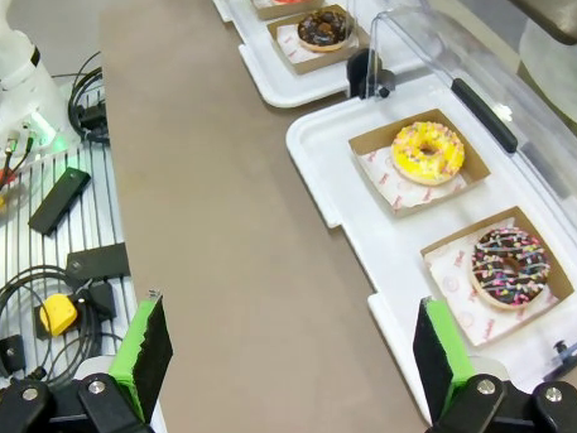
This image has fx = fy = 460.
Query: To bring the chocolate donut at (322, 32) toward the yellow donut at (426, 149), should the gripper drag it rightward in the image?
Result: yes
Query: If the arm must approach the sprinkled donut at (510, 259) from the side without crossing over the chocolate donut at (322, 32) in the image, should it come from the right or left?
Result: right
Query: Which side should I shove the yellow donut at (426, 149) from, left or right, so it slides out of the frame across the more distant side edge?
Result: right
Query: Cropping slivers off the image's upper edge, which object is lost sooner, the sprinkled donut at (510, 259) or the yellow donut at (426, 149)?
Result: the yellow donut
